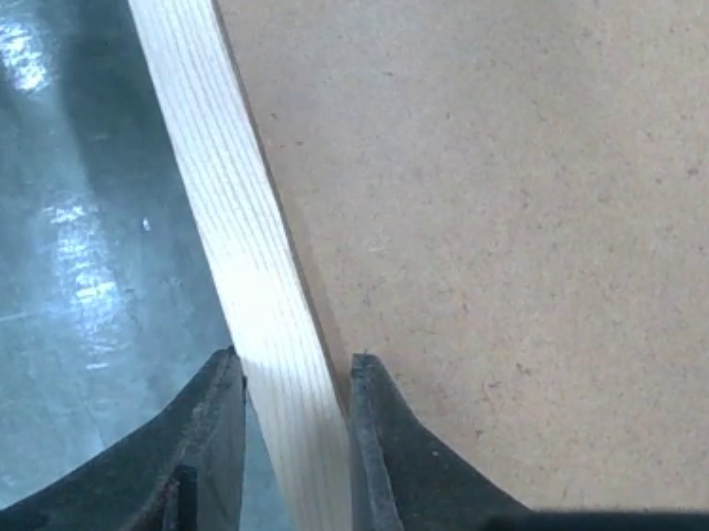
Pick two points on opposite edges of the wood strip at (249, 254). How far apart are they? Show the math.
True size ≈ 1.4 cm
Endpoints: (209, 267), (289, 242)
Apparent size = √((289 - 209)² + (267 - 242)²) = 84 px
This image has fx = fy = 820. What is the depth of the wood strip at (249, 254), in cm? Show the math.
Distance = focal length · true size / apparent size = 820 · 1.4 / 84 = 13.7 cm
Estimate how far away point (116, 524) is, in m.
0.072
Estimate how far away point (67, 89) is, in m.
0.217
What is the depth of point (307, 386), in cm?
12.2
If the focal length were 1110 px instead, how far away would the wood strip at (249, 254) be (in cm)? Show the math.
Distance = focal length · true size / apparent size = 1110 · 1.4 / 84 = 18.5 cm
